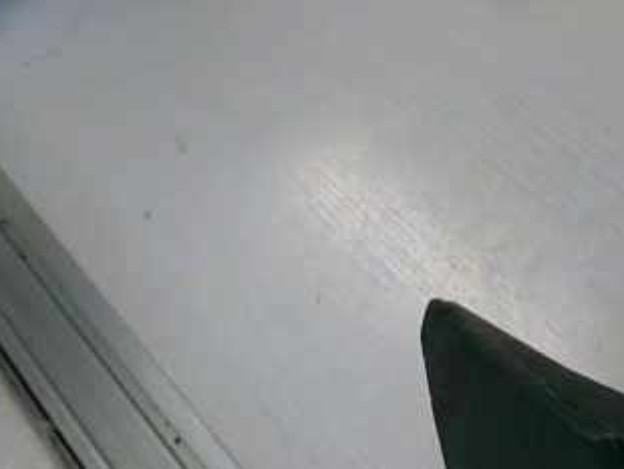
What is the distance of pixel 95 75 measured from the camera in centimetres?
44.1

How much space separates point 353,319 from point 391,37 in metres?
0.137

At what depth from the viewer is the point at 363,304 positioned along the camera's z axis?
1.139ft

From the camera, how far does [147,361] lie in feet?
1.242

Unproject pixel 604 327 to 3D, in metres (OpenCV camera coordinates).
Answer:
(0.110, 0.035, 0.313)

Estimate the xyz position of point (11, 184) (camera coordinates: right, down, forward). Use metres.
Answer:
(-0.175, -0.029, 0.443)

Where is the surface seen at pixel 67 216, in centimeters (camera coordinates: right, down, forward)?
(-13.3, -1.0, 41.7)

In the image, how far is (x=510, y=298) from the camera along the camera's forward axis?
12.89 inches

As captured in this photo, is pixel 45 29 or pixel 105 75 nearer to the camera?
pixel 105 75

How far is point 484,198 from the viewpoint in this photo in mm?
343

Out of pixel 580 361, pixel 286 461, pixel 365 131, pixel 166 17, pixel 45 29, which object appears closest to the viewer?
pixel 580 361

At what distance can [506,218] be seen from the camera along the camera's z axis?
1.108 ft

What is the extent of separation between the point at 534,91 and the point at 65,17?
27.9cm

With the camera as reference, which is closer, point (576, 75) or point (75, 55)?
point (576, 75)

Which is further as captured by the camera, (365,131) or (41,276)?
(41,276)

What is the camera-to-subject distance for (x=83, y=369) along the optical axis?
392mm

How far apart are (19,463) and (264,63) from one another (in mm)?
234

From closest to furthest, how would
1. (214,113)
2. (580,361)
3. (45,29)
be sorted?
(580,361) < (214,113) < (45,29)

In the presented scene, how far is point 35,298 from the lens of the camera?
415 millimetres

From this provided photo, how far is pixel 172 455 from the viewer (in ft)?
1.187

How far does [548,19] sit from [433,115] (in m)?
0.065

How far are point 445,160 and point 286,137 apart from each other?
7.8 centimetres

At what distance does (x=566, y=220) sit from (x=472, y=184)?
41mm
